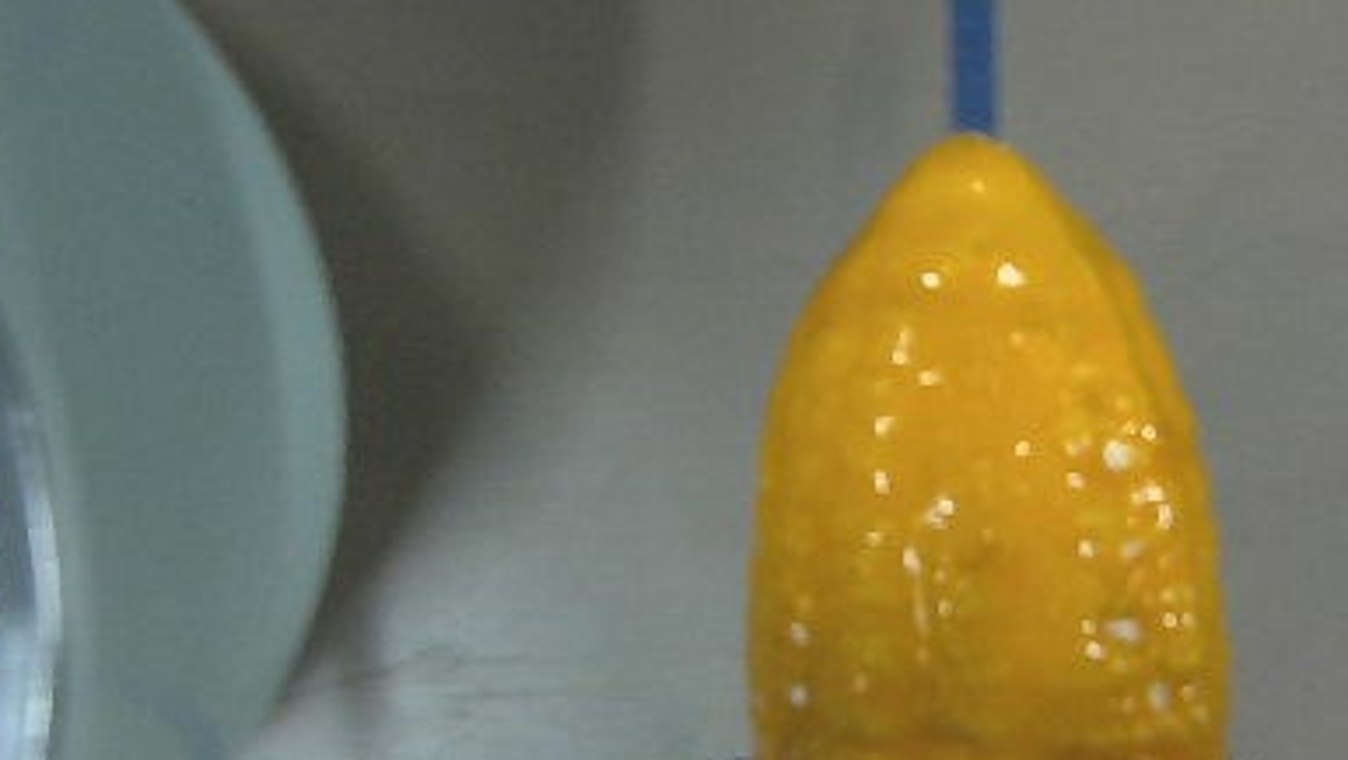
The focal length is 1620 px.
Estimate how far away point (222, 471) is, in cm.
27.8
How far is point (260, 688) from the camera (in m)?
0.320
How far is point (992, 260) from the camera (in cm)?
12.9
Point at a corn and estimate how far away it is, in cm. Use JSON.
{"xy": [982, 646], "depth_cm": 12.0}
